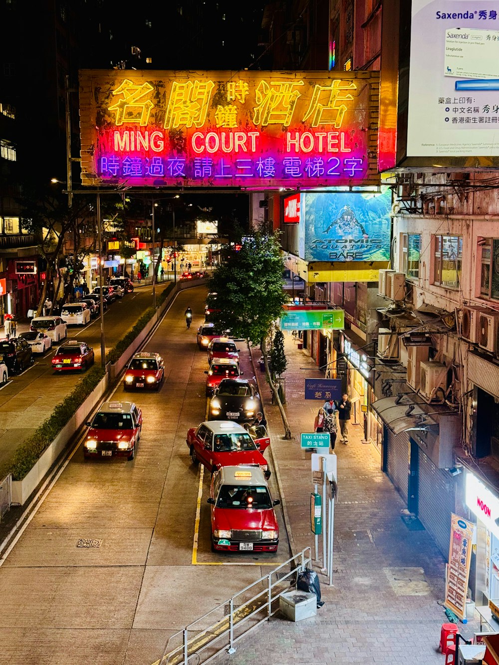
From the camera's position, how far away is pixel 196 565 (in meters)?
16.6

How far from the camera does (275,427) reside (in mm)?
28688

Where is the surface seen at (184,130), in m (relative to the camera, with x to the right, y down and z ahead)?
(-1.58, -4.92, 18.88)

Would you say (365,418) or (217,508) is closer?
(217,508)

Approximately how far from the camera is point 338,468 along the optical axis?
77.0 feet

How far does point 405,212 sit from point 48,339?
29.1 m

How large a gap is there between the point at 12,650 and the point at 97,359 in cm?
2986

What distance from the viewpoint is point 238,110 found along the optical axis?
18.8 meters

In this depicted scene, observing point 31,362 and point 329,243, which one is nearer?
point 329,243

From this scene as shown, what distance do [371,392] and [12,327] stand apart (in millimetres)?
30414

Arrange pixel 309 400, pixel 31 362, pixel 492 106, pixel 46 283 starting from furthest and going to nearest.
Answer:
1. pixel 46 283
2. pixel 31 362
3. pixel 309 400
4. pixel 492 106

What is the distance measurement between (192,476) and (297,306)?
22.8 feet

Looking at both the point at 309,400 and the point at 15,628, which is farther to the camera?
the point at 309,400

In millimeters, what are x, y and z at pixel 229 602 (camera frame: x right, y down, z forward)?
(-341, 4686, 13398)

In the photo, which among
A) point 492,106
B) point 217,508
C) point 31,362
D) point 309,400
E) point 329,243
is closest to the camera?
point 492,106

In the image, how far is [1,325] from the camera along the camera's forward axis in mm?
53594

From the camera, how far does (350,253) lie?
23.2 metres

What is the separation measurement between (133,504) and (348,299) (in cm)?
1328

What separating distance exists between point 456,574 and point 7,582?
8802mm

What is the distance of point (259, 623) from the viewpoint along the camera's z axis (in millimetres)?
13906

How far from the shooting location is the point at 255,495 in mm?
18000

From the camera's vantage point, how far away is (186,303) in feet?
235

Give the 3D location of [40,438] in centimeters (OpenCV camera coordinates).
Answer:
(-603, 307, 2234)
